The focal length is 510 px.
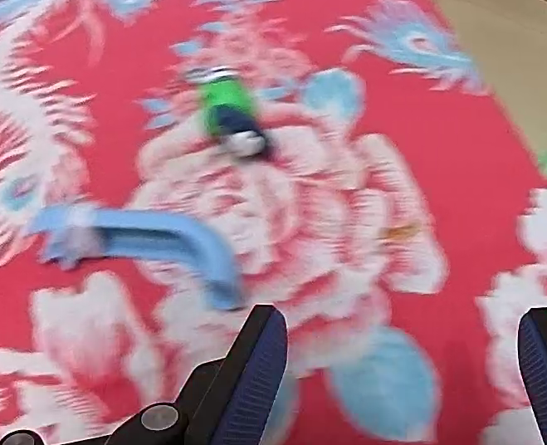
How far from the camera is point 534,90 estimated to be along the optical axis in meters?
1.04

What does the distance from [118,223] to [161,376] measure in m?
0.05

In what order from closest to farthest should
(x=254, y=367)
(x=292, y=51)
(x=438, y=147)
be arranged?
(x=254, y=367), (x=438, y=147), (x=292, y=51)

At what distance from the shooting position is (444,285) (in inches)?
6.76

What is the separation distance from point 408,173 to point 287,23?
108 millimetres

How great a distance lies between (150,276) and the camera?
0.17 m

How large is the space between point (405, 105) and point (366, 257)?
0.08 metres

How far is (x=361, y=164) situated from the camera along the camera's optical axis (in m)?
0.20

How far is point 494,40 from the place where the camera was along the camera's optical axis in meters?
1.13

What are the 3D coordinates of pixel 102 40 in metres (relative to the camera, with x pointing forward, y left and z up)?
(0.238, 0.090, 0.087)

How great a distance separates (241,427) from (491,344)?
0.347ft

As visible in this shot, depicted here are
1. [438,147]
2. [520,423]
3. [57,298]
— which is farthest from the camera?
[438,147]

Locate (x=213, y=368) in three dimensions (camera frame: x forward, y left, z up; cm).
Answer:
(9.9, 1.3, -2.9)

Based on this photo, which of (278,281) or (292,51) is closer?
(278,281)

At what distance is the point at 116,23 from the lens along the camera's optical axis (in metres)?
0.24

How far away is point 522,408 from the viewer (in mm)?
146

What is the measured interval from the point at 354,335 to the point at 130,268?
79mm

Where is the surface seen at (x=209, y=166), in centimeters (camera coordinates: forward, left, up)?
(19.7, 2.5, 2.1)

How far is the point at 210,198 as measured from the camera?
18.9cm

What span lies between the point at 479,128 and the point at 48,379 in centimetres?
20.2

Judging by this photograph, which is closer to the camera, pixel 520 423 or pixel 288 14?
pixel 520 423

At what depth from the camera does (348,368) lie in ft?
0.51

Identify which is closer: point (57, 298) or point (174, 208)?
point (57, 298)
